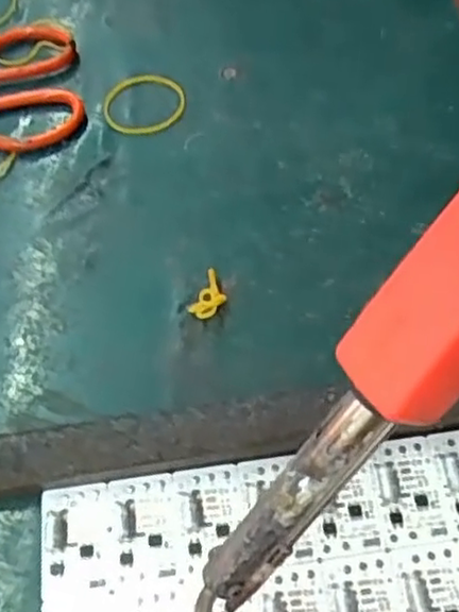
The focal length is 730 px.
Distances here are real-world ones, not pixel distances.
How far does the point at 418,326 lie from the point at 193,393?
154 mm

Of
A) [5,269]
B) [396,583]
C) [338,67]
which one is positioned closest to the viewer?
[396,583]

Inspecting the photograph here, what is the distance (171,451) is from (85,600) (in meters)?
0.060

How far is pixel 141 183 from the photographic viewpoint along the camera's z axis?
371 millimetres

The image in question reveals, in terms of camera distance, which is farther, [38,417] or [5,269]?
[5,269]

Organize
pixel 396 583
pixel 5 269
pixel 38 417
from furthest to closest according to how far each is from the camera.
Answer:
pixel 5 269
pixel 38 417
pixel 396 583

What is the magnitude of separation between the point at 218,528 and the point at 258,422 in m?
0.042

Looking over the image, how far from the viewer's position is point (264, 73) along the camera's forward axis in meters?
0.405

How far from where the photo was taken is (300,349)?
0.321 metres

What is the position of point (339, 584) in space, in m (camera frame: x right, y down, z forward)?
(0.040, 0.101, 0.274)

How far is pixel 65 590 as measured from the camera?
0.275 metres

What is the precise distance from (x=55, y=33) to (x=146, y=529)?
28.6 cm

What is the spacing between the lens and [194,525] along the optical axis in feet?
0.925

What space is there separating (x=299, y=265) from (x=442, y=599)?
149mm

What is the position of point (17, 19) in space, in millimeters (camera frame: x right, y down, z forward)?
(-132, -178, 441)

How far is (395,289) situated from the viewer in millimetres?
184

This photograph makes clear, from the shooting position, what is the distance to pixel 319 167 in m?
0.368

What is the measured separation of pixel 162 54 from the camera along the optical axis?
1.359 ft

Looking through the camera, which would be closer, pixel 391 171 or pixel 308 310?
pixel 308 310

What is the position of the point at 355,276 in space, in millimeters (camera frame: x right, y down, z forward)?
(58, -14, 334)

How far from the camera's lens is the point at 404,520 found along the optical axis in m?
0.283

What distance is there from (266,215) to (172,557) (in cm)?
16.1

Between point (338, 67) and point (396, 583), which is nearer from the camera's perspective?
point (396, 583)
